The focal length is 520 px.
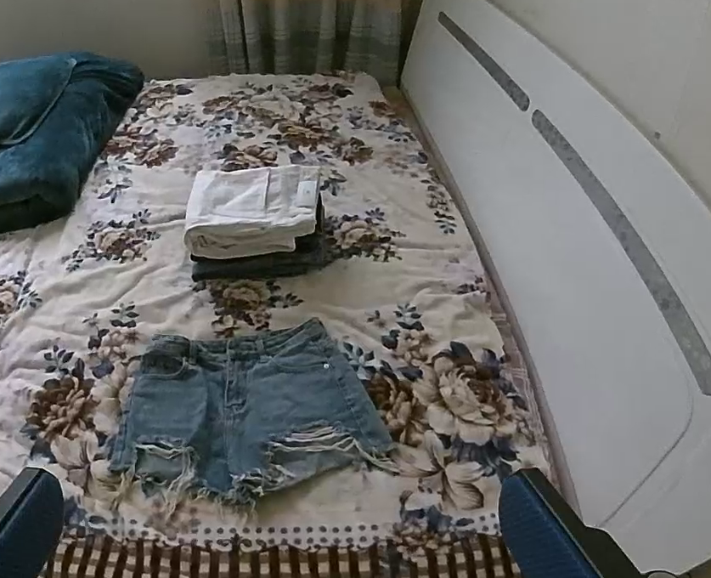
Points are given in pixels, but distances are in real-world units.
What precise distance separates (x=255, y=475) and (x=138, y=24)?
184.4cm

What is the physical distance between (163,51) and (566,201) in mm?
1691

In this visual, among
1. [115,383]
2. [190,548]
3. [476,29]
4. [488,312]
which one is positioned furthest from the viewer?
[476,29]

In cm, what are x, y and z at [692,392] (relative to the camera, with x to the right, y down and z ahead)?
(48.6, 13.5, 62.9)

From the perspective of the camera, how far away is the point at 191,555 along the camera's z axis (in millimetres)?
670

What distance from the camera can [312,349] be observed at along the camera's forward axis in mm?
974

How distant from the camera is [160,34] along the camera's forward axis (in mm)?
1847

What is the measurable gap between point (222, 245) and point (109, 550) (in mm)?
607

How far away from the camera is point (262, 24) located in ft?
6.04

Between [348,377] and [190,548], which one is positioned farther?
[348,377]

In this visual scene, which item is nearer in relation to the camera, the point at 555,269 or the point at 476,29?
the point at 555,269

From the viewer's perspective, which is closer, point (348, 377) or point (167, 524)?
point (167, 524)

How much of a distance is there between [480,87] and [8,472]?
1439 millimetres

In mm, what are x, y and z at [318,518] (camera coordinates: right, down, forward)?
(-50, 345, 743)

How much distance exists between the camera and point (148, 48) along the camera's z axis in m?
1.88

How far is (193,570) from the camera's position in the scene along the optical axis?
0.65 metres

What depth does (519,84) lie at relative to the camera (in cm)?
117.8

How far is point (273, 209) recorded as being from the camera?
3.393ft

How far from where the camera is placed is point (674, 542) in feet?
1.91

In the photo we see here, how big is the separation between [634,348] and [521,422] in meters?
0.25

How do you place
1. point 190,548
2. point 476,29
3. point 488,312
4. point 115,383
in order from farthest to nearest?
point 476,29 > point 488,312 > point 115,383 > point 190,548

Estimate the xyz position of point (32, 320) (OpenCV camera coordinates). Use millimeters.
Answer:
(-672, 58, 954)

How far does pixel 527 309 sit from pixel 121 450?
2.744 feet
